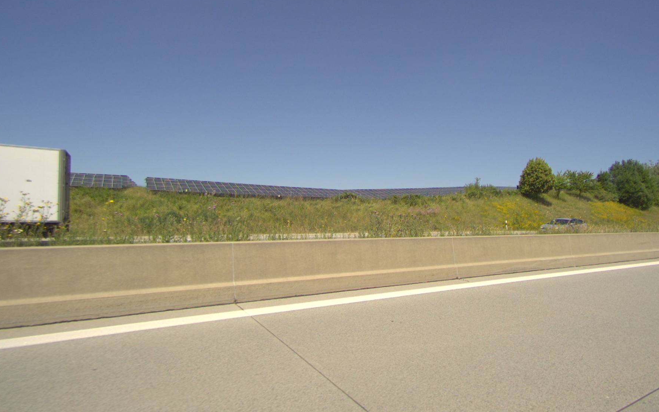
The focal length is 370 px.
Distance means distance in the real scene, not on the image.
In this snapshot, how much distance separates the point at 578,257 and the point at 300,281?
9395 millimetres

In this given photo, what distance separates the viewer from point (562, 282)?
7876 mm

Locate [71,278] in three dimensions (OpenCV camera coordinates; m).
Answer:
(-3.33, 0.90, 4.67)

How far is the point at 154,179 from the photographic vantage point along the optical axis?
167 feet

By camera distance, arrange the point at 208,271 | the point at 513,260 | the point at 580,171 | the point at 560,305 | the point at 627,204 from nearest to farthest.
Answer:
the point at 208,271 < the point at 560,305 < the point at 513,260 < the point at 580,171 < the point at 627,204

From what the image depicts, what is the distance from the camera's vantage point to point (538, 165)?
199ft

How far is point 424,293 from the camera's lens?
6584mm

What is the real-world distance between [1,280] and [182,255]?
80.1 inches

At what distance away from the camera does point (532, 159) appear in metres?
61.3

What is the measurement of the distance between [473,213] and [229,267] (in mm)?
46186

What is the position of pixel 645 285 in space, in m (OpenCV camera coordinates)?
(6.64, 1.60, 7.75)

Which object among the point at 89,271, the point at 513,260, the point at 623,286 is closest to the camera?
the point at 89,271

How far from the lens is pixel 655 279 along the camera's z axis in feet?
27.7

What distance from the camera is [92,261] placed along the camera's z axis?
4813 mm

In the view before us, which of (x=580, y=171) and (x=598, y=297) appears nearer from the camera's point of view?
(x=598, y=297)

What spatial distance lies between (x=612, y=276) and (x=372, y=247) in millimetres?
6031

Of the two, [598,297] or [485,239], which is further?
[485,239]

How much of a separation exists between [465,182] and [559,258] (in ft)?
163

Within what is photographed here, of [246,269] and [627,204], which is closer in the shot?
[246,269]

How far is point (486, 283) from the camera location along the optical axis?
7.50m

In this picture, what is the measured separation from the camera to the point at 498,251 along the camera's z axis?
9.20 meters

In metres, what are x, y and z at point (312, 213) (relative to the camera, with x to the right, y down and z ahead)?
(-1.66, 0.72, 34.19)

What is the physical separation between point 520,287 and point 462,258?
1.48m
